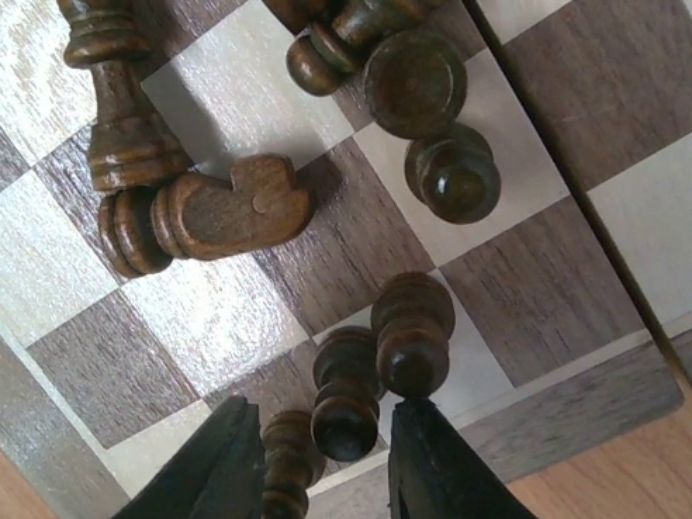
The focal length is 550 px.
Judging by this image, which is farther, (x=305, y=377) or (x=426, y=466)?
(x=305, y=377)

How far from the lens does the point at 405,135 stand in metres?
0.072

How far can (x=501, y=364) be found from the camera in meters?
0.115

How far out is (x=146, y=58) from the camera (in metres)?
0.100

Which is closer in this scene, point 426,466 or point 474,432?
point 426,466

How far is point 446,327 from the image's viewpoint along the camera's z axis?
10.5cm

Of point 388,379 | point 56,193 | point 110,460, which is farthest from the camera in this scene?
point 110,460

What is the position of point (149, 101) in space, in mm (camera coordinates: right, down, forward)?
(-36, -29, 99)

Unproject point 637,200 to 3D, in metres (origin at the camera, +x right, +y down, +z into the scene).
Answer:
(0.053, -0.011, 0.102)

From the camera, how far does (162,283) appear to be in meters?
0.115

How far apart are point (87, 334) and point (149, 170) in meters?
0.049

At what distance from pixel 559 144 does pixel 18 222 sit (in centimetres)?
11.0

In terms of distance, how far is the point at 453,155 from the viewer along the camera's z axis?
0.078 meters

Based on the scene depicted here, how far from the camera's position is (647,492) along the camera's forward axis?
0.151 meters

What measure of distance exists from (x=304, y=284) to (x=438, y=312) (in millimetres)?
27

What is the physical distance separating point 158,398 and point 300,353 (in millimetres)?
36

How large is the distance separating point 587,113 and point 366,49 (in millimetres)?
41

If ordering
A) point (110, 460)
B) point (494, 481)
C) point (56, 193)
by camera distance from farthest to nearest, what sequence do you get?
1. point (110, 460)
2. point (56, 193)
3. point (494, 481)

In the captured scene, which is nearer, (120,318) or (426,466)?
(426,466)

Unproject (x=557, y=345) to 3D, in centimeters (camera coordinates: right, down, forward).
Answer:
(4.2, 1.7, 11.2)

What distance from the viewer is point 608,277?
0.107m

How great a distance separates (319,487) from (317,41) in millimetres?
97

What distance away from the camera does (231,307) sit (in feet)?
0.380
